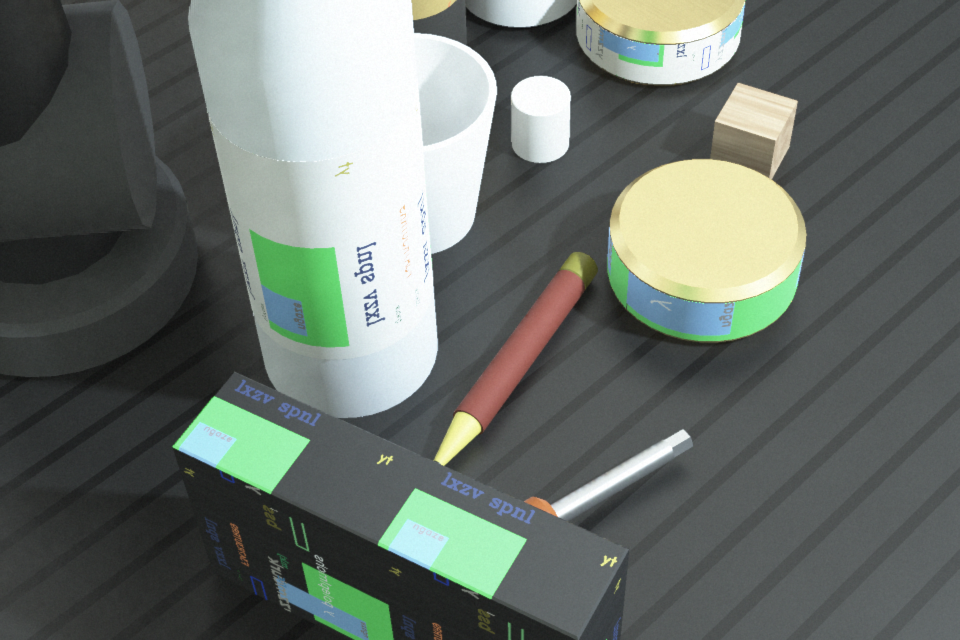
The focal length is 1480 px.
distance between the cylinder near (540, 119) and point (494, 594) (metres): 0.29
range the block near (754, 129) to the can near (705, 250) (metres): 0.09
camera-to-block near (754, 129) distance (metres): 0.69
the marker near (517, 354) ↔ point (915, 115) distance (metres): 0.25
